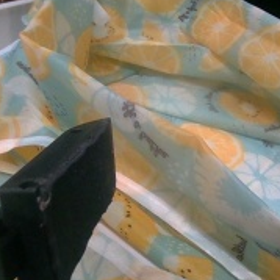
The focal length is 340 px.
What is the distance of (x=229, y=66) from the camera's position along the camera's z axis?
9.83 inches

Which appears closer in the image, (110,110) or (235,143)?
(110,110)

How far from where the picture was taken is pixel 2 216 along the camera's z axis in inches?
2.77

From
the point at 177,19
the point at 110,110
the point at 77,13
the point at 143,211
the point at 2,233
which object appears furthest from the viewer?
the point at 177,19

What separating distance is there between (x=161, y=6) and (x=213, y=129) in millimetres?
114

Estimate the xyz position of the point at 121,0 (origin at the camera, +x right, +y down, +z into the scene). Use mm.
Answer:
(-14, -112, 276)

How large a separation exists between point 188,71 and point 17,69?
0.12 metres

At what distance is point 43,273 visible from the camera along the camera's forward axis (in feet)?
0.24

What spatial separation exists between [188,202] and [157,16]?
0.602 feet

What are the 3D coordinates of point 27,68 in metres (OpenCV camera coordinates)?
(-0.063, -0.042, 0.213)

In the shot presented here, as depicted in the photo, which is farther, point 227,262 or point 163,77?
point 163,77

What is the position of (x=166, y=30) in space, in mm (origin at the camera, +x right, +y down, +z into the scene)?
(23, -93, 286)

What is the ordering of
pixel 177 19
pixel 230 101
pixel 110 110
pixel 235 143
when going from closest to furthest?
pixel 110 110
pixel 235 143
pixel 230 101
pixel 177 19

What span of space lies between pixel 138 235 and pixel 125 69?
0.15 metres

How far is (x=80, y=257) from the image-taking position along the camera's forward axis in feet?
0.27

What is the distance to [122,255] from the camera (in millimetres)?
148

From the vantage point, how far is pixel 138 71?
0.28 meters

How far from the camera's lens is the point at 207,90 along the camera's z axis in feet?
0.88

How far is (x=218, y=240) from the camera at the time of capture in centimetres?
14.9

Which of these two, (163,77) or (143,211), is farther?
(163,77)

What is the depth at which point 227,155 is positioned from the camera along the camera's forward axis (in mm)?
222

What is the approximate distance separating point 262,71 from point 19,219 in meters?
0.20

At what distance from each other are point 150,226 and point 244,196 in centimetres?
6.3
